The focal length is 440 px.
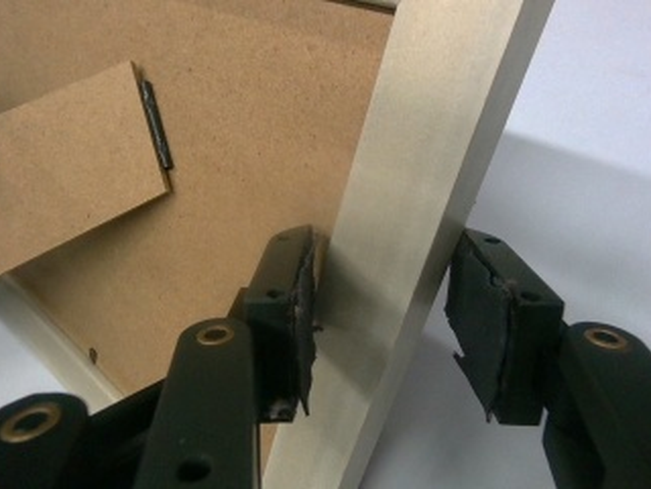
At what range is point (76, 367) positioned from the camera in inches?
8.44

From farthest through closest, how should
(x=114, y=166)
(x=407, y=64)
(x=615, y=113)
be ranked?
(x=615, y=113)
(x=114, y=166)
(x=407, y=64)

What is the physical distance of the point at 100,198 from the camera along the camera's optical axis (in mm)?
169

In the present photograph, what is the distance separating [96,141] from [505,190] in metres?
0.17

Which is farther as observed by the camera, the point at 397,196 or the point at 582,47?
the point at 582,47

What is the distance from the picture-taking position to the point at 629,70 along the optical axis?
217mm

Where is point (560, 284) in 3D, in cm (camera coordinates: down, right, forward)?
(1.6, 9.7, 17.8)

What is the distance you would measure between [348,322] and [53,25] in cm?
20.0

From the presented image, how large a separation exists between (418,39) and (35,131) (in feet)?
0.50

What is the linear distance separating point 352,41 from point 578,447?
0.09 metres

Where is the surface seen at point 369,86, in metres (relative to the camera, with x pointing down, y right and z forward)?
(-0.035, 0.010, 0.099)

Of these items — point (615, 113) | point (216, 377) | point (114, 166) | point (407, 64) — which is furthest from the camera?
point (615, 113)

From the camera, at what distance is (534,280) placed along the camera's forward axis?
3.09 inches

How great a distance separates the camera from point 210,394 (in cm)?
5.9

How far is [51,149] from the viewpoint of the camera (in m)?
0.17

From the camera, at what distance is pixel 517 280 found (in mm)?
79

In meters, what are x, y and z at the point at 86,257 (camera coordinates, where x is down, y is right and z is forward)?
(0.006, -0.110, 0.206)

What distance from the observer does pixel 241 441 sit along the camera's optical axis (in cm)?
5.2

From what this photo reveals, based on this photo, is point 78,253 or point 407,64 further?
point 78,253

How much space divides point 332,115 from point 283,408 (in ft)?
0.22

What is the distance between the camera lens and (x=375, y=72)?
98 millimetres

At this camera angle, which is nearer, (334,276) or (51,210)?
(334,276)

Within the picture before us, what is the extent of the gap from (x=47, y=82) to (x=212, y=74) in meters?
0.11
